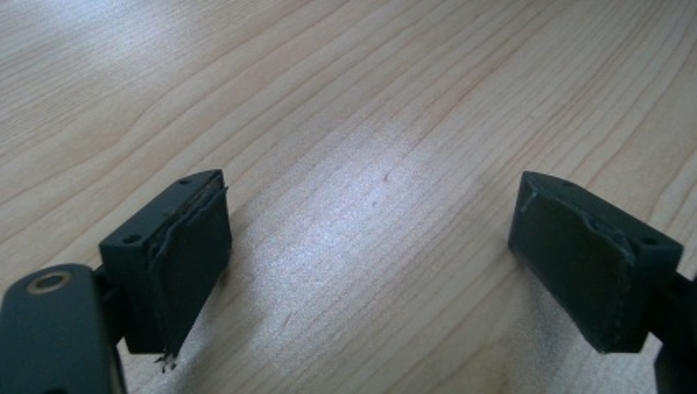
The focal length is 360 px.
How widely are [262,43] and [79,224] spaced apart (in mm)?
86

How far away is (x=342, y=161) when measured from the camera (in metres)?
0.113

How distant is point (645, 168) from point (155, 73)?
170mm

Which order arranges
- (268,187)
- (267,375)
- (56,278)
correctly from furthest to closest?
1. (268,187)
2. (267,375)
3. (56,278)

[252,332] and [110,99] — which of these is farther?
[110,99]

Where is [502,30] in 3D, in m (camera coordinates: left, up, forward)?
(-0.060, 0.066, 0.140)

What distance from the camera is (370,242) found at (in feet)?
0.337

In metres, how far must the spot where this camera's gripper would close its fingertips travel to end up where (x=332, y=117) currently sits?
0.034

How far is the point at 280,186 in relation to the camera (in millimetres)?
109

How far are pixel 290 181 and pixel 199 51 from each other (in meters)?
0.065

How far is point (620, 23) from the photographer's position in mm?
143

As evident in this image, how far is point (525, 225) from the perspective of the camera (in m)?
0.081

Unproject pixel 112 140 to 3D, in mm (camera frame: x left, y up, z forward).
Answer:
(77, 19, 115)

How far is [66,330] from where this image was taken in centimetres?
5.0

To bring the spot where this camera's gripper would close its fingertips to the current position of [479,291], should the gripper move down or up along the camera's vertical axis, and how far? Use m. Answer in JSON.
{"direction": "down", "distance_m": 0.024}

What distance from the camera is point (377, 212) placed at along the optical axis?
10.6 centimetres

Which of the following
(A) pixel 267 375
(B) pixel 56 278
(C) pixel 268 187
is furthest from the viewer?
(C) pixel 268 187

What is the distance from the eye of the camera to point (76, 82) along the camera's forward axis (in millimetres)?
125

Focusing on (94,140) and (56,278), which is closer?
(56,278)

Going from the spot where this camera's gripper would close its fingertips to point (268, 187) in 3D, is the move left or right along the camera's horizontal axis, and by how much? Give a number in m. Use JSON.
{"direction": "left", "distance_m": 0.034}

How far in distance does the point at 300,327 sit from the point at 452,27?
0.124 metres

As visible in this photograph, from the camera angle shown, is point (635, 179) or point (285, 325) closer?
point (285, 325)

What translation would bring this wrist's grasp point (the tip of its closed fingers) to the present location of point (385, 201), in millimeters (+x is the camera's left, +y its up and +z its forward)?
(-1, 1, -4)

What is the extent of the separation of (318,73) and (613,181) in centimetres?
10.4

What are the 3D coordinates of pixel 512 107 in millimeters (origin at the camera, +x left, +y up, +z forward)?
(-57, 31, 124)

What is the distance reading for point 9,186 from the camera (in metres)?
0.108
